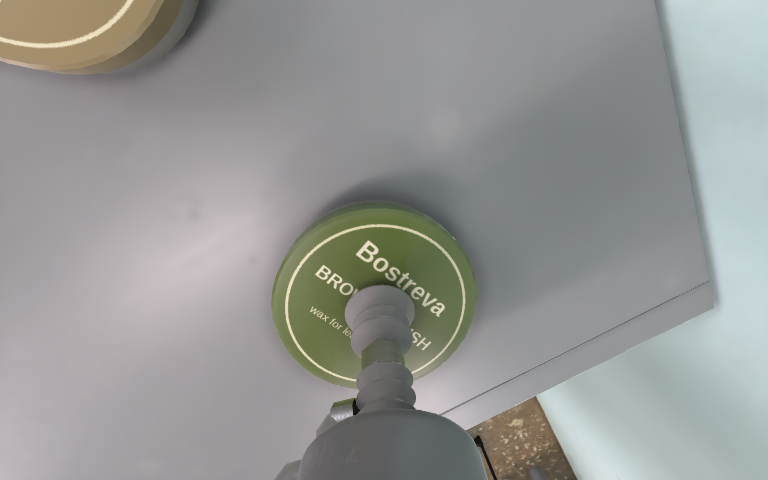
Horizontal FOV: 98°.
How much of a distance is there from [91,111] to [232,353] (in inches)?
4.08

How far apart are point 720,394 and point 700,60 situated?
20.1cm

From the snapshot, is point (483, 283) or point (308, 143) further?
point (483, 283)

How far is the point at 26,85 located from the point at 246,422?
15.4 centimetres

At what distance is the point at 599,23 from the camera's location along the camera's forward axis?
117 mm

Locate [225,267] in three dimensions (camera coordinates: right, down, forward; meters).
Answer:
(-0.063, 0.011, 0.133)

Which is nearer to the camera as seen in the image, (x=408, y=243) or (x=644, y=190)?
(x=408, y=243)

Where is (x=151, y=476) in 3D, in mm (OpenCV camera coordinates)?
(-115, 117, 164)

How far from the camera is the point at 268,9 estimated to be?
10.6 centimetres

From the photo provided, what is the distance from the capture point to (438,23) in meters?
0.112

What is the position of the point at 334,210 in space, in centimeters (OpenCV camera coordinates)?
(-1.9, -1.1, 12.5)

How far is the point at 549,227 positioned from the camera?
141mm

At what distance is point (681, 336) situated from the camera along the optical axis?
0.208m

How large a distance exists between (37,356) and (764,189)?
28.6 centimetres

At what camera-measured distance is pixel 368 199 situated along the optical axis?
5.09 inches

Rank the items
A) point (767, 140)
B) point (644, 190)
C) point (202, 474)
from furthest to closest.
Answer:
point (202, 474)
point (644, 190)
point (767, 140)

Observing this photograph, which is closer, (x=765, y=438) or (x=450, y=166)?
(x=450, y=166)

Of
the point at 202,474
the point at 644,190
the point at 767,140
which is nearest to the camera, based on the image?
the point at 767,140

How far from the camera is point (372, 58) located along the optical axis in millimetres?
113

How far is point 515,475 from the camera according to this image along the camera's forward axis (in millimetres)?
1389

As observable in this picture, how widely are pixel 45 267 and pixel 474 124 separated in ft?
0.558

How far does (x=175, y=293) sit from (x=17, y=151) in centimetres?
6.8

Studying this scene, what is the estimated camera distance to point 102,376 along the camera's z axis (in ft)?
0.470
